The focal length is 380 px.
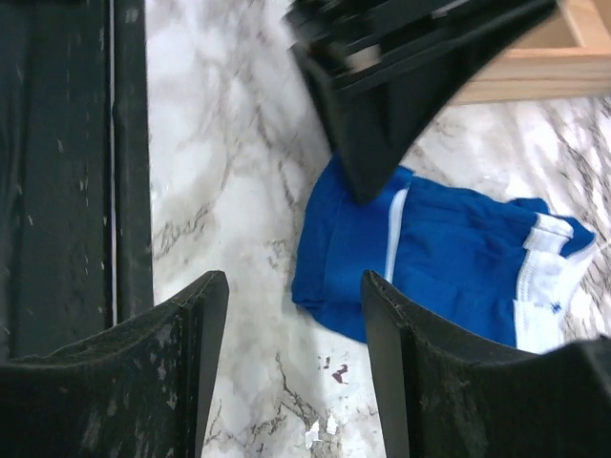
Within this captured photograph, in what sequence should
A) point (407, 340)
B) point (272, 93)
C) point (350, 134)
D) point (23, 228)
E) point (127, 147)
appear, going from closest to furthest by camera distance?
point (407, 340)
point (350, 134)
point (23, 228)
point (127, 147)
point (272, 93)

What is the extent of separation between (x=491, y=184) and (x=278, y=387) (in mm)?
193

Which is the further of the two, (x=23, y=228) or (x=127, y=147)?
(x=127, y=147)

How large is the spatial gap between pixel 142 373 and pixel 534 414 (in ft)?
0.22

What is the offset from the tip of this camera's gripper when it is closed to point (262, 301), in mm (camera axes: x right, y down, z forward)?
(-19, 19, 54)

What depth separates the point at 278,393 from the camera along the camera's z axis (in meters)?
0.19

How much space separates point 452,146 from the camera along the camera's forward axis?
26.1 centimetres

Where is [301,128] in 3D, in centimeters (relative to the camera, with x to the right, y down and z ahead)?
(-0.5, -6.7, 24.1)

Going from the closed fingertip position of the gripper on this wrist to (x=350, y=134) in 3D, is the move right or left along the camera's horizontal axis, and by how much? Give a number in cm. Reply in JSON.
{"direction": "right", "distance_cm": 2.5}

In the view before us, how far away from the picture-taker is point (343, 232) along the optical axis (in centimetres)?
19.7

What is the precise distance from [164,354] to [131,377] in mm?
15

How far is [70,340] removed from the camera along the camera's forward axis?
18.0 centimetres

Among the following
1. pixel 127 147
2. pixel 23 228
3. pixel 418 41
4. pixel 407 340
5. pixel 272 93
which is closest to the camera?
pixel 407 340

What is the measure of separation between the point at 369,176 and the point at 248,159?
7.8 cm

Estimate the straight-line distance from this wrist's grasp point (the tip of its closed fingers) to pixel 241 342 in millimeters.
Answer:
66

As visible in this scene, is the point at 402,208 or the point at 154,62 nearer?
the point at 402,208

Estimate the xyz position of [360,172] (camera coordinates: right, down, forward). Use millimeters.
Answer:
(26, -30, 188)

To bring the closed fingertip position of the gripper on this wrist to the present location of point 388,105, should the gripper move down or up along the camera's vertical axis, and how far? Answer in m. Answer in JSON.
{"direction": "up", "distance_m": 0.074}

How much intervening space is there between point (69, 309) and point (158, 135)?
0.11 meters

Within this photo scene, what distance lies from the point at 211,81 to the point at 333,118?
0.374 feet

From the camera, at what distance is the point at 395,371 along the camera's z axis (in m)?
0.09

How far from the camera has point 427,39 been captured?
13.8 cm

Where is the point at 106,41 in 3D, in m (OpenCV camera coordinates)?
(-0.128, -0.121, 0.235)

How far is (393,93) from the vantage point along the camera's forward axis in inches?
6.19

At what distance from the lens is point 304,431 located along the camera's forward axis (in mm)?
188

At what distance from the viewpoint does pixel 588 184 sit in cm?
27.5

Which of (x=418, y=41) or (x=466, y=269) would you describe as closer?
(x=418, y=41)
